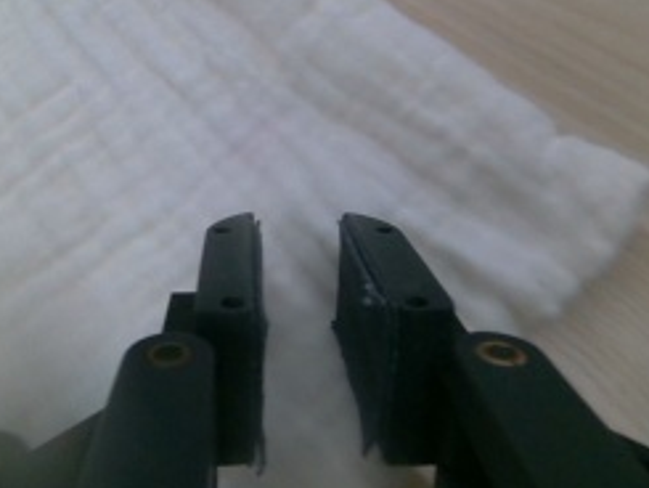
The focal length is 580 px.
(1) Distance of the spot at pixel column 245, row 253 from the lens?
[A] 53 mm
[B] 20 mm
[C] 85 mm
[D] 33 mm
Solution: C
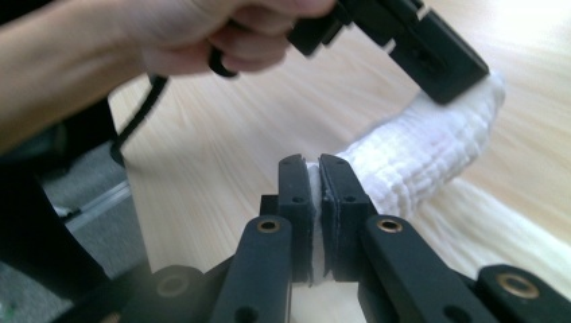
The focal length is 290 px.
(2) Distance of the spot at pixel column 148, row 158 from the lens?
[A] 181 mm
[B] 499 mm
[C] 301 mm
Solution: C
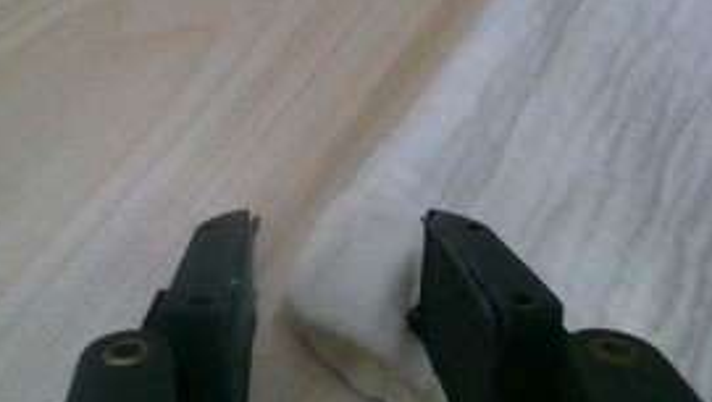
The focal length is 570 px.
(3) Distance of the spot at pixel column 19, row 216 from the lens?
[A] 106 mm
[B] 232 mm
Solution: A
